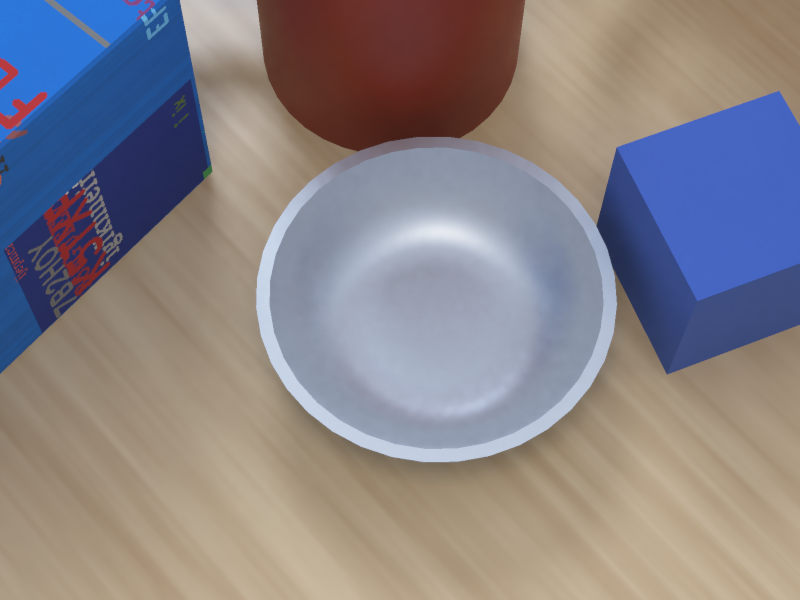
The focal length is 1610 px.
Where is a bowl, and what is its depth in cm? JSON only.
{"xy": [436, 299], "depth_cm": 38.6}
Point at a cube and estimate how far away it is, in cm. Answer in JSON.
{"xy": [709, 230], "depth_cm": 35.2}
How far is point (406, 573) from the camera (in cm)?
36.1
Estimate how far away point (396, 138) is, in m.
0.400
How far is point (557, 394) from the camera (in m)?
0.363
